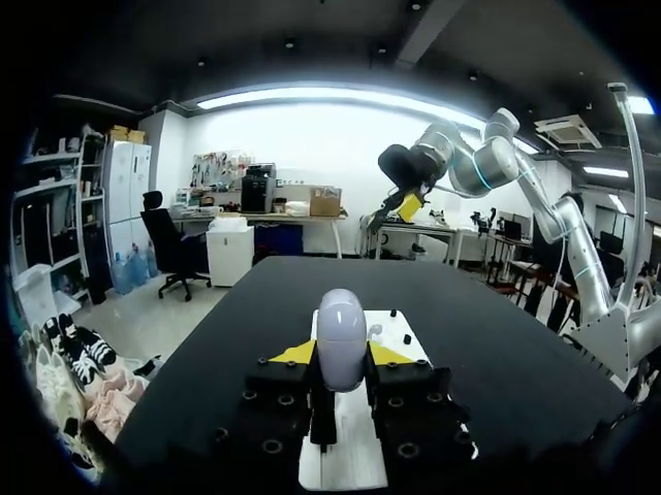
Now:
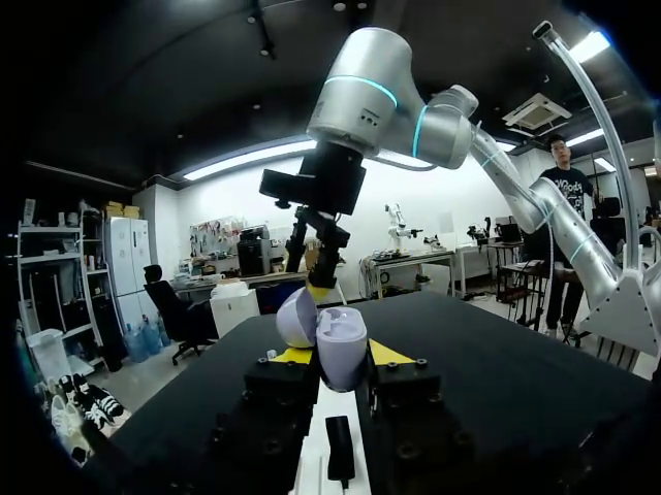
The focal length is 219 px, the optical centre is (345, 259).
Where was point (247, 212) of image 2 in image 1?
[256, 149]
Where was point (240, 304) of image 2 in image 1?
[236, 240]
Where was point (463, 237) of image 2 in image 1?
[466, 220]
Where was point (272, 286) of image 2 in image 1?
[270, 226]
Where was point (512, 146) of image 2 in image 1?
[535, 151]
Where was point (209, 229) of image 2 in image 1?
[214, 160]
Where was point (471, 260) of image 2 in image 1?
[469, 244]
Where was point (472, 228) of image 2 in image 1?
[477, 214]
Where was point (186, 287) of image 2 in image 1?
[181, 217]
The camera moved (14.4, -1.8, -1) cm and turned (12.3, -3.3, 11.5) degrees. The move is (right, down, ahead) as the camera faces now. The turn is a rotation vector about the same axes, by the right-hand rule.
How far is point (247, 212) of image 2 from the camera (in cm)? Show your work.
Same point in image 1: (256, 149)
Lens distortion: too large to triangulate
Estimated depth ≈ 307.7 cm
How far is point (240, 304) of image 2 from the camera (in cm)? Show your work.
Same point in image 1: (236, 240)
Lens distortion: too large to triangulate
Estimated depth ≈ 201.7 cm
